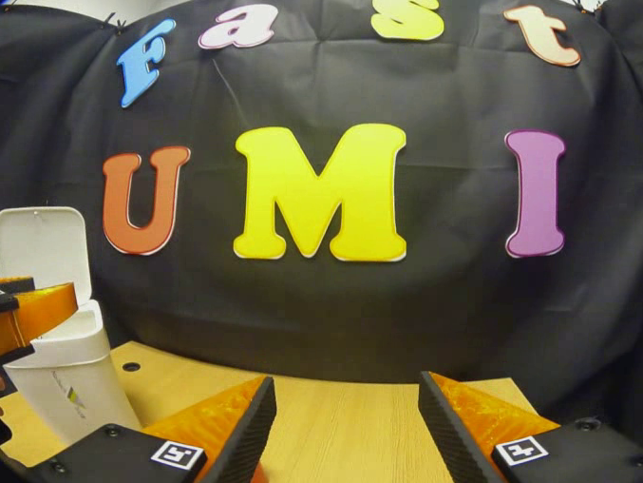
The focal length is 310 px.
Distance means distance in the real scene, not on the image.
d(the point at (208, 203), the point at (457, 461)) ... 66.1 centimetres
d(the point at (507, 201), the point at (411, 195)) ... 20.5 centimetres
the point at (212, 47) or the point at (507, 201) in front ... The point at (507, 201)
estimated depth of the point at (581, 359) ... 52.7 centimetres
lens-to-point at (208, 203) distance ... 63.4 centimetres
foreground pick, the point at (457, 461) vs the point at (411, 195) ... The point at (457, 461)
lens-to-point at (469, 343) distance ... 59.3 centimetres
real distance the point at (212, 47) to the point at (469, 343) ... 108.5 centimetres
